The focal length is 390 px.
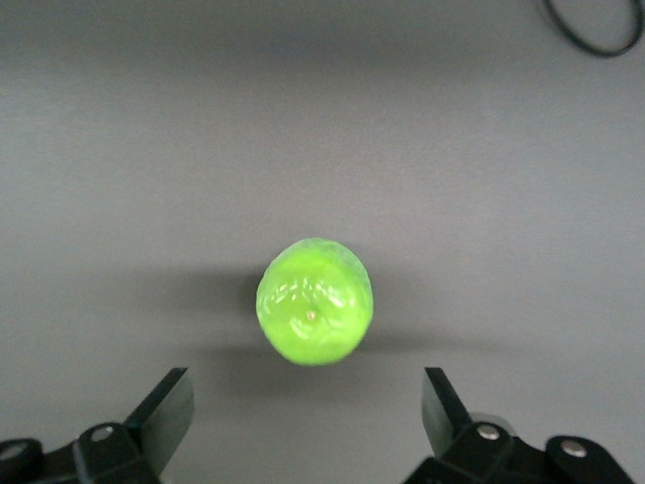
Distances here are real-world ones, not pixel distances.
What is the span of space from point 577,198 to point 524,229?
0.134ft

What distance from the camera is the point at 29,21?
26.8cm

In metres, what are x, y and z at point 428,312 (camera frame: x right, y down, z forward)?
(0.073, 0.048, 0.274)

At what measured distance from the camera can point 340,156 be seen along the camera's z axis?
0.266 m

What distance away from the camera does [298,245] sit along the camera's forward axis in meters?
0.240

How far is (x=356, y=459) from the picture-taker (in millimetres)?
288

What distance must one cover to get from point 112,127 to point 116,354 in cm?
16.5

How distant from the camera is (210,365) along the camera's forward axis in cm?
28.6

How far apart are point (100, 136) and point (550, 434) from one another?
0.386 meters

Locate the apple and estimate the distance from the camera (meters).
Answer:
(314, 299), 0.205 meters

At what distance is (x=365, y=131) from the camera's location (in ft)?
0.866

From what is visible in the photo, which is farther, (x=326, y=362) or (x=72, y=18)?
(x=72, y=18)

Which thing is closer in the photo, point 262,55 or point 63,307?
point 262,55

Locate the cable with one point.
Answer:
(581, 43)

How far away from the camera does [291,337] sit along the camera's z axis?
210 millimetres

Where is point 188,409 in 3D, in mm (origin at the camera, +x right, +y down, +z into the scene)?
(-52, 63, 148)

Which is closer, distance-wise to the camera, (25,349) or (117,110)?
(117,110)

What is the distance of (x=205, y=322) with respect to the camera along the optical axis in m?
0.282

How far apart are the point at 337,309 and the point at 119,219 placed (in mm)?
178
